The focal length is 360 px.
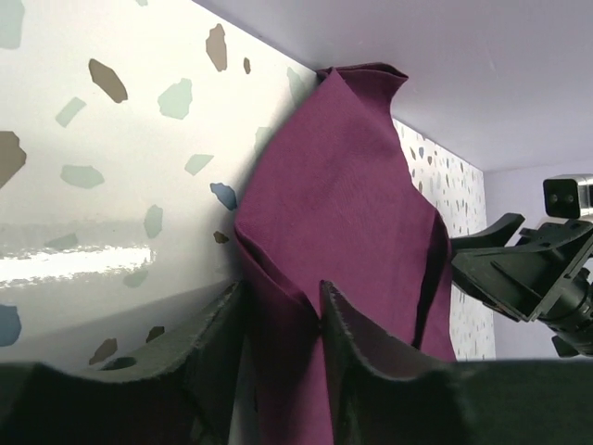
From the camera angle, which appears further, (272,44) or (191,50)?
(272,44)

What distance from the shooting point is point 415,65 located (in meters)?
0.232

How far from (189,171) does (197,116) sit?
0.022 meters

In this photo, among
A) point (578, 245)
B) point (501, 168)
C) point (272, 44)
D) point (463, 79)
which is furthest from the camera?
point (501, 168)

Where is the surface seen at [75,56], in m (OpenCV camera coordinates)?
(-0.065, -0.048, 0.102)

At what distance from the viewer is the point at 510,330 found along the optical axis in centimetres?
75.1

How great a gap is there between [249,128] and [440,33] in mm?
122

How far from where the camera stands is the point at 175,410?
6.3 cm

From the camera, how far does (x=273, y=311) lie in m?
0.139

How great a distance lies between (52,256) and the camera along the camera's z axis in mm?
94

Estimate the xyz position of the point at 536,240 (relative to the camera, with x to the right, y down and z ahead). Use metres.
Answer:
(0.204, 0.013, 0.311)

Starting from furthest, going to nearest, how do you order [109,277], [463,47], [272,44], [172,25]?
1. [463,47]
2. [272,44]
3. [172,25]
4. [109,277]

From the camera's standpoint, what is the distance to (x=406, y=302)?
0.295 metres

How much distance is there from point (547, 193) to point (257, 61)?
34.6cm

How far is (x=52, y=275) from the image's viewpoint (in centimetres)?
9.4

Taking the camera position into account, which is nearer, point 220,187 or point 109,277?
point 109,277

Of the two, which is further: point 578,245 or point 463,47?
point 578,245

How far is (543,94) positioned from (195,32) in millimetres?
298

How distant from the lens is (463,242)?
0.360m

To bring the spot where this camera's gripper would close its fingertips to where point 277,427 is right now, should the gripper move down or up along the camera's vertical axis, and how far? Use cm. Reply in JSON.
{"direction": "down", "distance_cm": 5.5}

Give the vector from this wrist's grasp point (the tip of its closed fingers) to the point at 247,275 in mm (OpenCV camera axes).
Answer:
(-14, -4, -4)

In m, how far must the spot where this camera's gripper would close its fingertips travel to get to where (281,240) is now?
0.026

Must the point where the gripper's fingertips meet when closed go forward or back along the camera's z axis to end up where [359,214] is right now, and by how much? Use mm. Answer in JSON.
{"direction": "forward", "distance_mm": 89}

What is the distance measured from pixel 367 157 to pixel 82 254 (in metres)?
0.191

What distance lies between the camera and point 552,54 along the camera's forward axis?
22.8 cm

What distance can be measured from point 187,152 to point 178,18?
0.164 feet

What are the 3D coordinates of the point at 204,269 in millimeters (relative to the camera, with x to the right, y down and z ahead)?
(-37, 16, 135)
